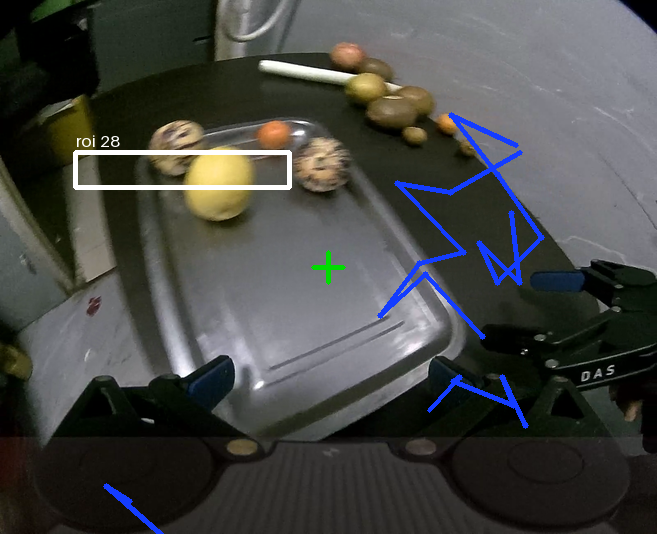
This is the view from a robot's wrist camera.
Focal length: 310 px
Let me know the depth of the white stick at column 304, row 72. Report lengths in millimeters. 390mm
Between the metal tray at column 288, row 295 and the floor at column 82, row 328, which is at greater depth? the floor
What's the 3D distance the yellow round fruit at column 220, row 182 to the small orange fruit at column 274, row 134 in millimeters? 110mm
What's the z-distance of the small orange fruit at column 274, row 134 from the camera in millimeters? 276mm
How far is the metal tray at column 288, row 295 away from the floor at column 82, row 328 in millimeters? 1050mm
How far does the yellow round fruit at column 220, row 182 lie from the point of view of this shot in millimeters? 202mm
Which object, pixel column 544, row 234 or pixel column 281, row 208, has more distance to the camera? pixel column 544, row 234
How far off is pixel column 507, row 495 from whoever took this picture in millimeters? 38mm
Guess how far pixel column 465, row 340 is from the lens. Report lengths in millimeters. 235mm
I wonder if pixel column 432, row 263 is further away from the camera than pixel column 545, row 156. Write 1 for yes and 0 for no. 0
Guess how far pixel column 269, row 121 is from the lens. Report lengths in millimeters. 281mm
